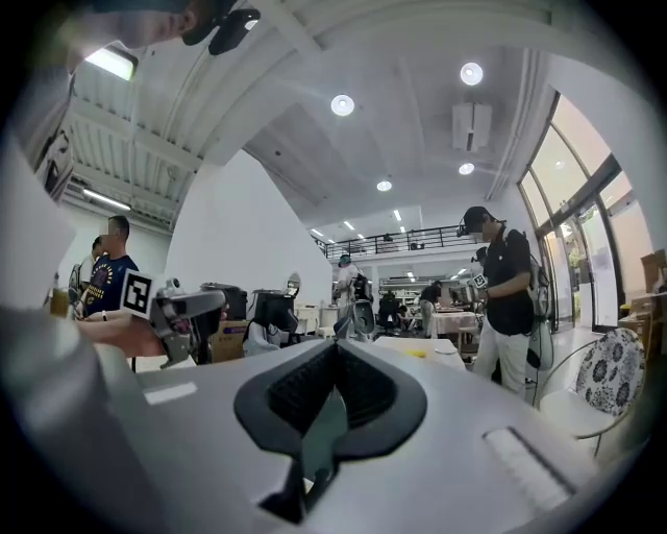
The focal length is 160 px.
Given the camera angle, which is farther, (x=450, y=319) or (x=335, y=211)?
(x=335, y=211)

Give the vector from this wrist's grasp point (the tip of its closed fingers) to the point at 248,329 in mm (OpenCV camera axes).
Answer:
(-775, 517, 1123)

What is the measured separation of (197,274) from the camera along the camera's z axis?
4.422 feet

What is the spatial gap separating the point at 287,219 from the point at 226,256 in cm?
180.9

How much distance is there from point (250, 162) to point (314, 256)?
9.224ft

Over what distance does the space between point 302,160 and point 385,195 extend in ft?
12.74

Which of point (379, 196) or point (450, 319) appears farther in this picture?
point (379, 196)

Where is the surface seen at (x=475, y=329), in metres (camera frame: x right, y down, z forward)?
(1.776, 0.826, 1.544)

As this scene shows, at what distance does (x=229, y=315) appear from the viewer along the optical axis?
5.215 feet

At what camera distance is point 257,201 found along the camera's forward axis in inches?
109.45

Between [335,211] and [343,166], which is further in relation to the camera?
[335,211]

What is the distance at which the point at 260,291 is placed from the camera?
2.33 m

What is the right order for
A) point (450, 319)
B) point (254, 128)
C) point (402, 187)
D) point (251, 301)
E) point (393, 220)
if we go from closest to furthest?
point (254, 128) < point (450, 319) < point (251, 301) < point (402, 187) < point (393, 220)

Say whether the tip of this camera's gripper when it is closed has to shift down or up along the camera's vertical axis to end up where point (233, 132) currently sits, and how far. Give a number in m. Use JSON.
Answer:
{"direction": "up", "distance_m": 1.340}

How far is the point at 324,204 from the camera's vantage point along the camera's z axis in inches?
314.07

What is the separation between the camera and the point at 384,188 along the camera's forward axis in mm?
5206

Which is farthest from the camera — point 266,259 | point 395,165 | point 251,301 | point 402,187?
point 402,187

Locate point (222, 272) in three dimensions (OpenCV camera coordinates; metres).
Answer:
(-1.672, 0.119, 2.003)

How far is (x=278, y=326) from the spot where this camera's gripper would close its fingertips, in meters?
2.44

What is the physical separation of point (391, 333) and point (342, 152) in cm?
623.9

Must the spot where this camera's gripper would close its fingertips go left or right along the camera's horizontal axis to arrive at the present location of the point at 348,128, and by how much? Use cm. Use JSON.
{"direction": "right", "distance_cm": 37.3}

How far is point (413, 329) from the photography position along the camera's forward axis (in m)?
4.75

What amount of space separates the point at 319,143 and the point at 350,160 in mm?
1312

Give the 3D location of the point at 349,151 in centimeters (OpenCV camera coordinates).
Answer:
(45.4, -405.7, 494.4)

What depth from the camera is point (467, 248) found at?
15.190 feet

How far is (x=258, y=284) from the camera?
264.9cm

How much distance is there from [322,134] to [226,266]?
503.7cm
